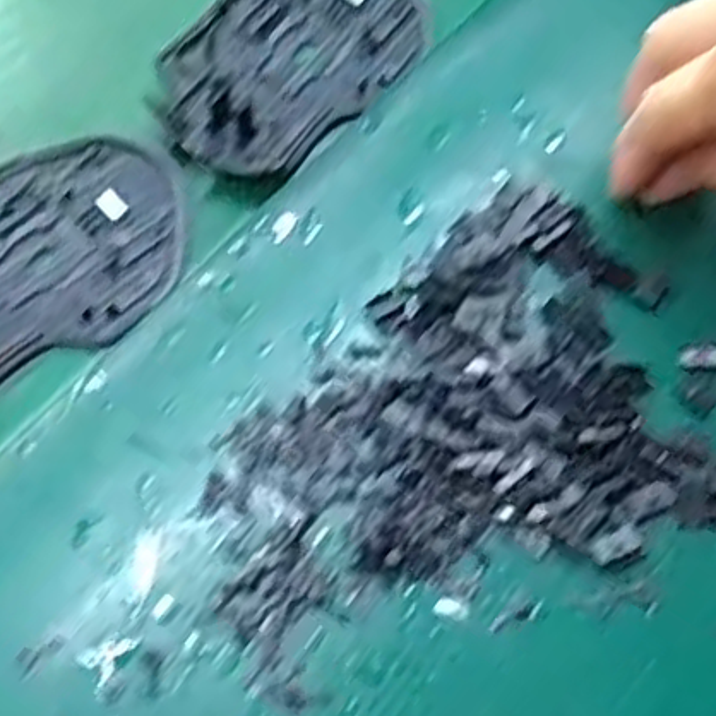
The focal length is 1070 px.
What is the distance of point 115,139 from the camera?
378 mm

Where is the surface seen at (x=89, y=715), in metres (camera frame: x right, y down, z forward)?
(-0.076, 0.102, 0.292)

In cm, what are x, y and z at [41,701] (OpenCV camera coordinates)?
(-9.0, 9.8, 29.3)

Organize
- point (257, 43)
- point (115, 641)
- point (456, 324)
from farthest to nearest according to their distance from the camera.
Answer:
point (257, 43)
point (456, 324)
point (115, 641)

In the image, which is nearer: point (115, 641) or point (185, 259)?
point (115, 641)

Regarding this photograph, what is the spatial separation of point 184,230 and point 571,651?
0.19m

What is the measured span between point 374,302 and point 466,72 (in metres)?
0.10

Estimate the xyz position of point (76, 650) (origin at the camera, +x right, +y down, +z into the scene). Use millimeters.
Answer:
(-82, 85, 300)

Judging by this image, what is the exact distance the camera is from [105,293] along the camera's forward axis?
14.04 inches

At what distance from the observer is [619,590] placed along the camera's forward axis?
317mm

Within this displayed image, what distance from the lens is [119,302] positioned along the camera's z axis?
0.36 m

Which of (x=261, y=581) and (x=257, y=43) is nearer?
(x=261, y=581)

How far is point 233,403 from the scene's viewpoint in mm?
336

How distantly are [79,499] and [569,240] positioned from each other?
0.590 ft

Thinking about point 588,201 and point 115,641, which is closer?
point 115,641

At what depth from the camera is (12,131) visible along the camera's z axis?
383mm

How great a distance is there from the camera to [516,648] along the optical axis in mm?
310

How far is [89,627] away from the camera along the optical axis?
0.30 m

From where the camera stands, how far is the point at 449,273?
360 millimetres

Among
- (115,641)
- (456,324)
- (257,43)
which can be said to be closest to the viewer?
(115,641)

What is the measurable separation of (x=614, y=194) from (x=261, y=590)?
17.7 centimetres

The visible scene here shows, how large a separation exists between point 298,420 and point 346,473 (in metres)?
0.02

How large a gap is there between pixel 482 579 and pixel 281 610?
6.1 cm
